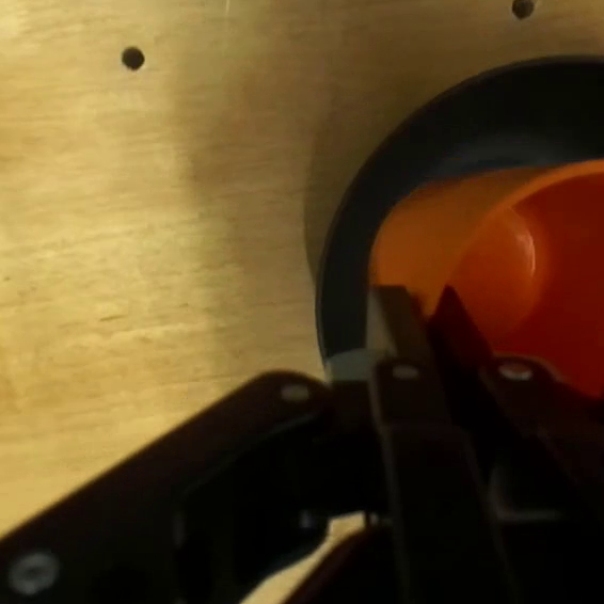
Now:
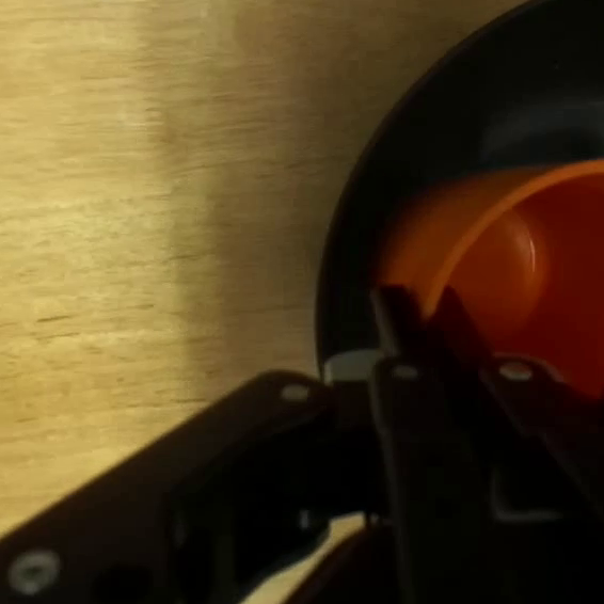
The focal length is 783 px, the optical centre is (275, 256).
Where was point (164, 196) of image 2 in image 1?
[193, 221]
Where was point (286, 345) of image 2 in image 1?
[297, 330]
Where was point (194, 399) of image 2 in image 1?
[224, 375]
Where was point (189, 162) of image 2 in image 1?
[212, 194]
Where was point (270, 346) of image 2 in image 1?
[283, 331]
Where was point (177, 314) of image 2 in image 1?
[207, 310]
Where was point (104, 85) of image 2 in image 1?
[143, 138]
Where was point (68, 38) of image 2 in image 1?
[114, 104]
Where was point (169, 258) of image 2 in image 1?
[199, 268]
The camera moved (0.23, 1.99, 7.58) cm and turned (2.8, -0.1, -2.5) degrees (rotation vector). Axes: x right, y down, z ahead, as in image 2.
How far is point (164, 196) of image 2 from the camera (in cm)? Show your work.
Same point in image 1: (193, 221)
Lens distortion: small
Without the rotation = (193, 221) rotated by (-2.8, 0.1, 2.5) degrees = (195, 256)
Disparity in y = 256 − 196 = 60 px
Pixels from centre = 256 − 256 = 0 px
Depth = (focal length × move down − pixels from centre × move ahead) / disparity = (783 × 1.99 − 0 × 7.58) / 60 = (1558.17 − 0) / 60 = 1558.17 / 60 = 26.0 cm
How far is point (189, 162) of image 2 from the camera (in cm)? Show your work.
Same point in image 1: (212, 194)
Lens distortion: small
Without the rotation = (212, 194) rotated by (-2.8, 0.1, 2.5) degrees = (215, 230)
Disparity in y = 230 − 162 = 68 px
Pixels from centre = 230 − 256 = -26 px
Depth = (focal length × move down − pixels from centre × move ahead) / disparity = (783 × 1.99 − (-26) × 7.58) / 68 = (1558.17 − (-197.08)) / 68 = 1755.25 / 68 = 25.8 cm
